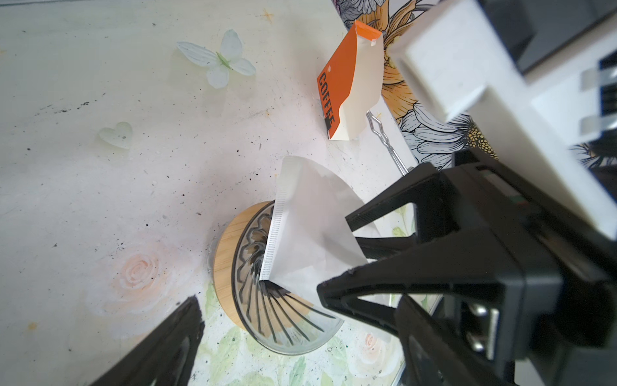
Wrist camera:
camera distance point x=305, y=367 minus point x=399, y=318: 22.9 cm.
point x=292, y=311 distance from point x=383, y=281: 11.7 cm.
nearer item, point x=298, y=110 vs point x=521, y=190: Point x=521, y=190.
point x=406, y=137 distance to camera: 62.5 cm.
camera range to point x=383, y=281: 9.8 cm.
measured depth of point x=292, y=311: 18.8 cm.
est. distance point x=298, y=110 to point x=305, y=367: 38.9 cm.
